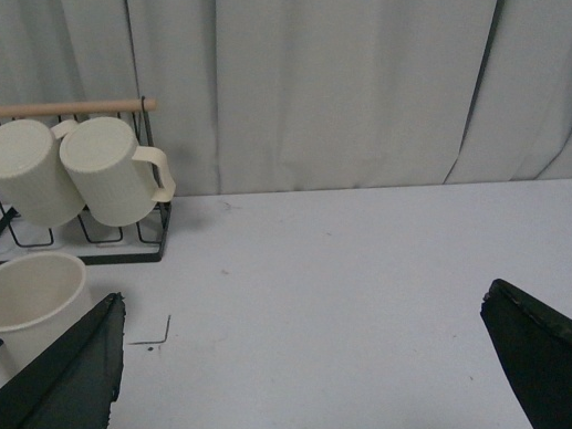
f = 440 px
how wide would u say the cup at x=103, y=157 is 8.1 centimetres
Whats the length of the cup at x=103, y=157 11.7 centimetres
camera to the cup at x=103, y=157 distance pls 42.2 centimetres
distance camera the white mug at x=18, y=155 42.1 centimetres
